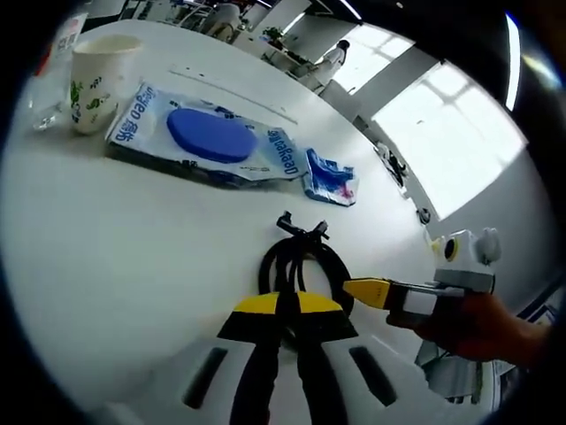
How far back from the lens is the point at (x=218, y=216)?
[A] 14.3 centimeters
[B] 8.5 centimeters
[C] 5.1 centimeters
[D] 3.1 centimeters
[A]
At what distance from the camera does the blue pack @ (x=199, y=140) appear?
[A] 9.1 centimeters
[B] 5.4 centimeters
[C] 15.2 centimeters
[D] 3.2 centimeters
[C]
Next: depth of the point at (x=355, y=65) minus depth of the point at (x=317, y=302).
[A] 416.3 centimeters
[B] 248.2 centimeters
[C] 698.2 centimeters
[B]
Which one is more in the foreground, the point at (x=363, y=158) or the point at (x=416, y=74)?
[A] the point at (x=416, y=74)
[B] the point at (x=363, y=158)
[B]
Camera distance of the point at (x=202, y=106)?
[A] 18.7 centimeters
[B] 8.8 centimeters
[A]
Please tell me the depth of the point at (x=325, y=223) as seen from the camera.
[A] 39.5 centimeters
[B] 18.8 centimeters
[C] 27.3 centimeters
[B]
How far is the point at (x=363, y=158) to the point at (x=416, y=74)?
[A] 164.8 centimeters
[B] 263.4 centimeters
[B]
